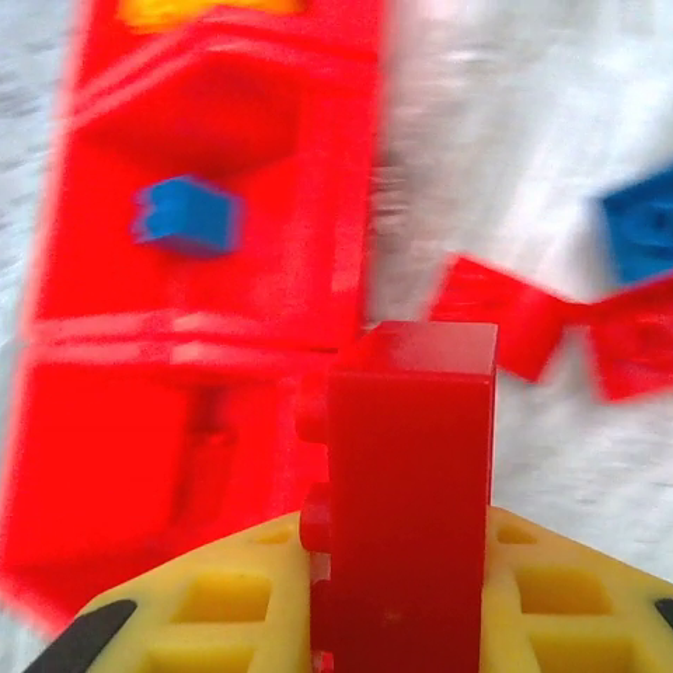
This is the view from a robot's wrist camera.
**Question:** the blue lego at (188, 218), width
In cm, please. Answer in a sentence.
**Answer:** The physical width of the blue lego at (188, 218) comes out to 4.8 centimeters.

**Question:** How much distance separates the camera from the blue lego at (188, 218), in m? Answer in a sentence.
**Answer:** The camera sees the blue lego at (188, 218) at a depth of 0.287 meters.

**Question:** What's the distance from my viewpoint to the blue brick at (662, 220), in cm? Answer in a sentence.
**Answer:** The blue brick at (662, 220) appears at a camera distance of 16.0 centimeters.

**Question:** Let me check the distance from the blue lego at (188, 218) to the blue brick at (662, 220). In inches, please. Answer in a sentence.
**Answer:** The Euclidean distance from the blue lego at (188, 218) to the blue brick at (662, 220) measures 8.9 inches.

